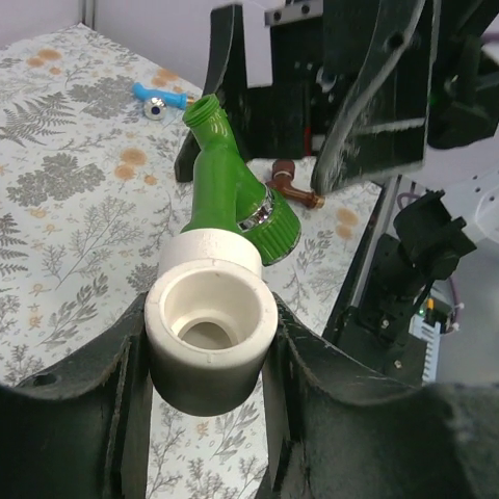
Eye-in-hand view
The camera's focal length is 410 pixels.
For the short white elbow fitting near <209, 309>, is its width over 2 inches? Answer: no
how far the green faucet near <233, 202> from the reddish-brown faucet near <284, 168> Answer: Estimated: 20.0 inches.
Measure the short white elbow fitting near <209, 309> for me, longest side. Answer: I'd put the short white elbow fitting near <209, 309> at 2.3 inches.
